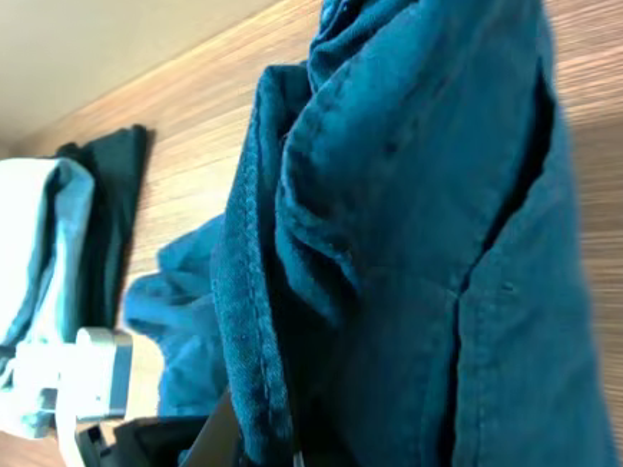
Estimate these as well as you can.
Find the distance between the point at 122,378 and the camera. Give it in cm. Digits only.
23.0
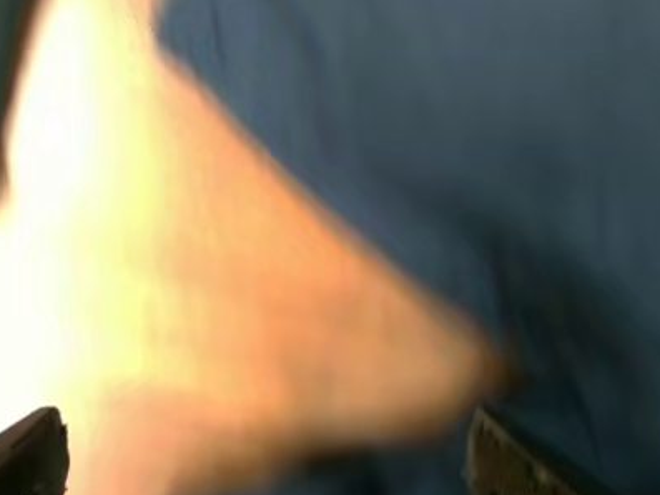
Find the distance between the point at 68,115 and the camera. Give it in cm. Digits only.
18.9
